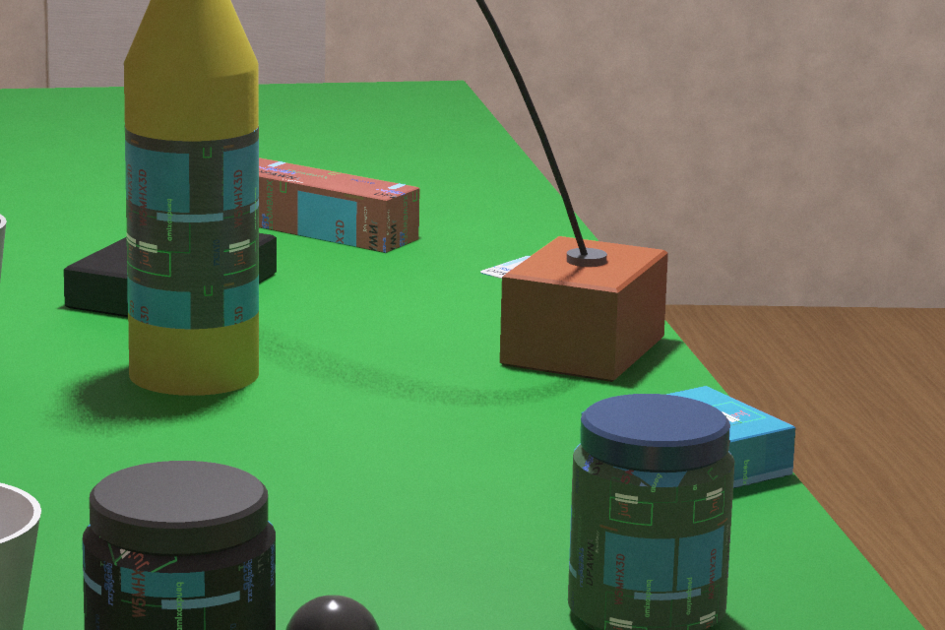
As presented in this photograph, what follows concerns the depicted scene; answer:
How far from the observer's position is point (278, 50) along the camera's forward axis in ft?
14.176

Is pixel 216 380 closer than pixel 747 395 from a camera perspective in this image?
Yes

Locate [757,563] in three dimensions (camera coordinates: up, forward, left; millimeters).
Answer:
(-122, 1292, -140)

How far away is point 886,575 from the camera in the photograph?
3386 mm

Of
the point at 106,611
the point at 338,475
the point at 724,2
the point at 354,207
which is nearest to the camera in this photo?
the point at 106,611

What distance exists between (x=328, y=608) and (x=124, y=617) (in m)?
0.098

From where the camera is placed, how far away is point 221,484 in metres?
1.098

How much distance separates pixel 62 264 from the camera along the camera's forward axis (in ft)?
5.752

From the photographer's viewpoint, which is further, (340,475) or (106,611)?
(340,475)

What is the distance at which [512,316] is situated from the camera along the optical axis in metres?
1.560

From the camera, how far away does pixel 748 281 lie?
447.7 centimetres

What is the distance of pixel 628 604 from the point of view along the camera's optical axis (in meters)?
1.190

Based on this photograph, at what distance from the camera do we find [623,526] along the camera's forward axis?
46.44 inches

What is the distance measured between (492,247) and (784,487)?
471 mm

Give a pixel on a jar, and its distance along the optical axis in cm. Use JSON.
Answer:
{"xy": [179, 549], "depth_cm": 105.9}

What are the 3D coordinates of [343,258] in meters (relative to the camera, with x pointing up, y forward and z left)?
(0.038, 1.782, 0.088)

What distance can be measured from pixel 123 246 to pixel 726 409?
1.522 feet

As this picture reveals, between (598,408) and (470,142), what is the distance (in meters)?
0.914
